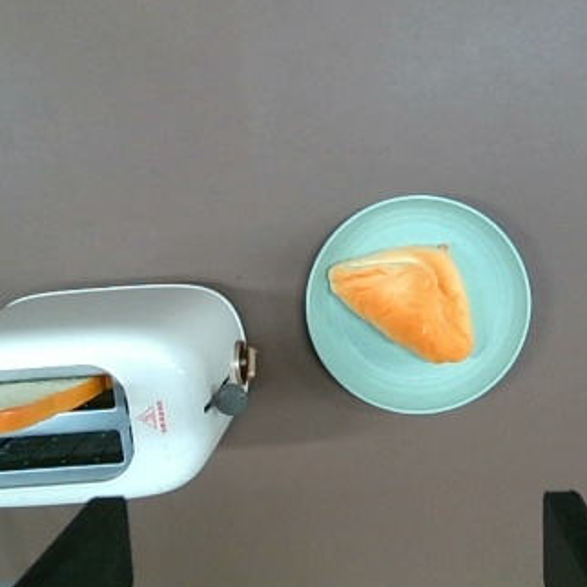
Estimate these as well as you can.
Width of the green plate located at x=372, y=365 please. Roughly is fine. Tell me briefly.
Best guess: 200 mm.
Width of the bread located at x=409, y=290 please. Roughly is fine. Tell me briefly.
Best guess: 92 mm.
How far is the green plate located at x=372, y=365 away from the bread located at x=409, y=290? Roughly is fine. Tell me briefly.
95 mm or so.
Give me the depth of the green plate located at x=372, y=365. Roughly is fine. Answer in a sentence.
It's 652 mm away.
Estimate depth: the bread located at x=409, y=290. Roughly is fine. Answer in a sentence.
I'd estimate 600 mm.
